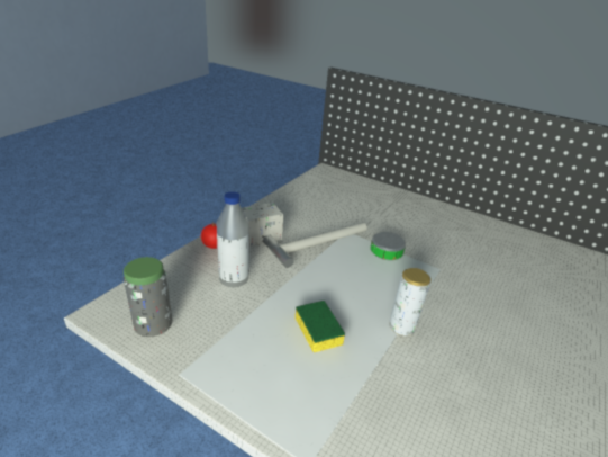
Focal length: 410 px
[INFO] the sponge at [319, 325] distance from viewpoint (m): 0.767
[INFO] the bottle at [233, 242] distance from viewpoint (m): 0.831
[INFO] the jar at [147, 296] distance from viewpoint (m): 0.702
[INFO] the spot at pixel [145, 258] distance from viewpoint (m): 0.731
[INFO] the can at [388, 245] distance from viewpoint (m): 1.009
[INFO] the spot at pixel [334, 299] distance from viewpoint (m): 0.879
